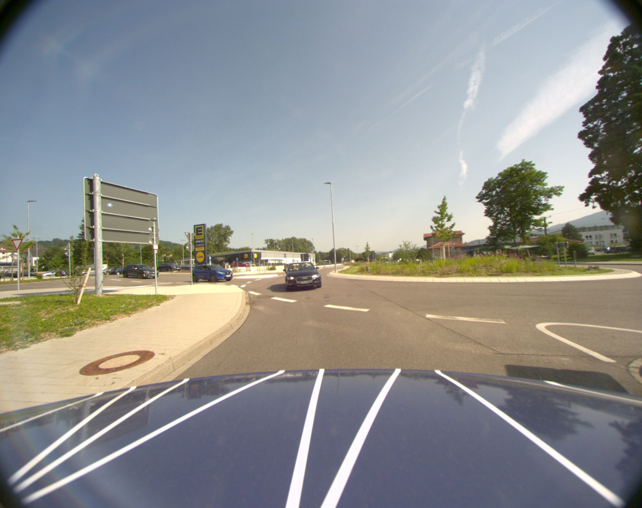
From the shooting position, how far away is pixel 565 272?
14.1m

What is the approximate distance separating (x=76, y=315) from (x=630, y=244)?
2002 inches

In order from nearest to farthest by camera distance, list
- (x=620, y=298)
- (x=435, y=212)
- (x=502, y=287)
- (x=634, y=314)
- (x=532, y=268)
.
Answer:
(x=634, y=314)
(x=620, y=298)
(x=502, y=287)
(x=532, y=268)
(x=435, y=212)

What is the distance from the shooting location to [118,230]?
11390 millimetres

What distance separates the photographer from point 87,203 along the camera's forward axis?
10.3 meters

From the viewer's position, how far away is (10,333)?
483 cm

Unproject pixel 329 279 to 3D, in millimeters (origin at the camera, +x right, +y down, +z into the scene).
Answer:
(530, 1652, 16044)

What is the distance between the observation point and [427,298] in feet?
26.7

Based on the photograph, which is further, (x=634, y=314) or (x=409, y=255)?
(x=409, y=255)

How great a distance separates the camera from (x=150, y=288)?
1653cm

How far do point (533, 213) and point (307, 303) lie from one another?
44.2 meters

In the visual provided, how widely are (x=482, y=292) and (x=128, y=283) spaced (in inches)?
1089

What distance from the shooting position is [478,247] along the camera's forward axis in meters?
46.4

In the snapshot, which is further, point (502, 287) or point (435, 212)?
point (435, 212)

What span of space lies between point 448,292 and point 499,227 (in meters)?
39.1

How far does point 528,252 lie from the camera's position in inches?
1526

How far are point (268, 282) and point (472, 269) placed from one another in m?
14.4

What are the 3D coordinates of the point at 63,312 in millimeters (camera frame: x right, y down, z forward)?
(-7799, 1669, 6784)

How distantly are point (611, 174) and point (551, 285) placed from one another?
31386 millimetres

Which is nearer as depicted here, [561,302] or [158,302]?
[561,302]

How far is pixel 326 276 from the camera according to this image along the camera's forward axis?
19.3 metres

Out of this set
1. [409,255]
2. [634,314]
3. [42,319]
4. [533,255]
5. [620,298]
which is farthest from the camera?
[533,255]

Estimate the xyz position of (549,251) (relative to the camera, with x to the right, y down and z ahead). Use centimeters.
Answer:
(3653, -79, 3622)
